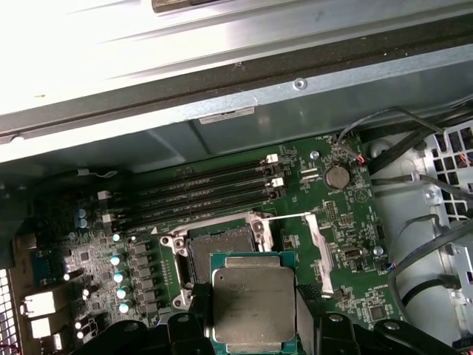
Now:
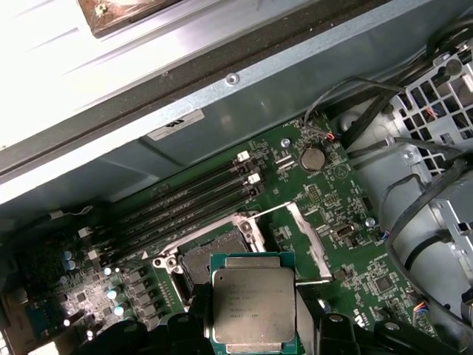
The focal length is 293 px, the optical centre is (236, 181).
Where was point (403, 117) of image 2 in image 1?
[434, 157]
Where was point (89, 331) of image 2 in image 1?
[85, 290]
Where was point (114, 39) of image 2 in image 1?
[171, 17]
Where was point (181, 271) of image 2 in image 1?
[186, 254]
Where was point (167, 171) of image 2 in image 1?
[195, 156]
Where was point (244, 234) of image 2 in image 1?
[254, 233]
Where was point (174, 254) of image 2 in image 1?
[182, 236]
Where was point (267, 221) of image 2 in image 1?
[279, 226]
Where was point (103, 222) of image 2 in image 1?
[122, 189]
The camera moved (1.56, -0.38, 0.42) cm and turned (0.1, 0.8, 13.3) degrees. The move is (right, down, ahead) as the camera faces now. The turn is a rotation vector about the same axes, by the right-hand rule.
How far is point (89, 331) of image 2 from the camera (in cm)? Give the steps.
Same point in image 1: (85, 290)
Lens distortion: small
With the camera's turn undone = (85, 290) rotated by (-0.1, -0.8, -13.3) degrees = (109, 324)
Disparity in x = 109 - 89 = 20 px
Pixels from centre = 109 - 236 = -127 px
Depth = (focal length * move right - pixels from centre * move ahead) / disparity = (293 * 1.56 - (-127) * 0.42) / 20 = (457.08 - (-53.34)) / 20 = 510.42 / 20 = 25.5 cm
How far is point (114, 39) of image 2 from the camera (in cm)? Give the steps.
Same point in image 1: (171, 17)
Lens distortion: small
With the camera's turn undone = (171, 17) rotated by (-0.1, -0.8, -13.3) degrees = (131, 37)
Disparity in x = 131 - 114 = 17 px
Pixels from centre = 131 - 236 = -105 px
Depth = (focal length * move right - pixels from centre * move ahead) / disparity = (293 * 1.56 - (-105) * 0.42) / 17 = (457.08 - (-44.1)) / 17 = 501.18 / 17 = 29.5 cm
